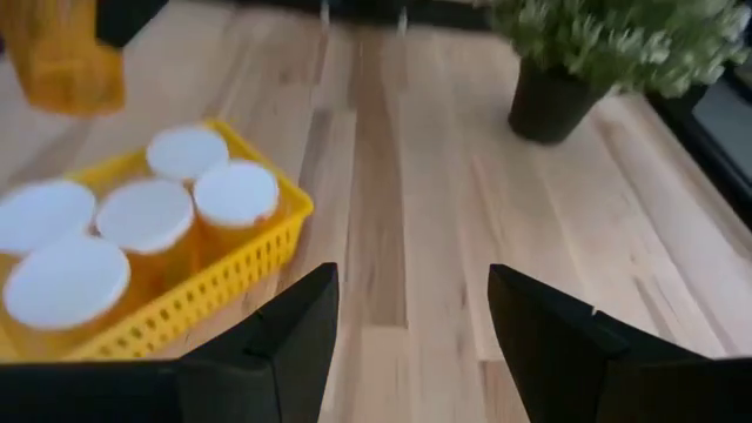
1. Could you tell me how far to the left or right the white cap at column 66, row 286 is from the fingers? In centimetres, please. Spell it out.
Fifteen centimetres left.
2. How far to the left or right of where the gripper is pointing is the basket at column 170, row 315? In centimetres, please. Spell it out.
Twelve centimetres left.
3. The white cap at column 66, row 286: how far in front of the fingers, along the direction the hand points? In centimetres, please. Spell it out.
Five centimetres.
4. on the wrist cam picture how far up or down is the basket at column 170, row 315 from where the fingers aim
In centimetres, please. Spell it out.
Six centimetres down.
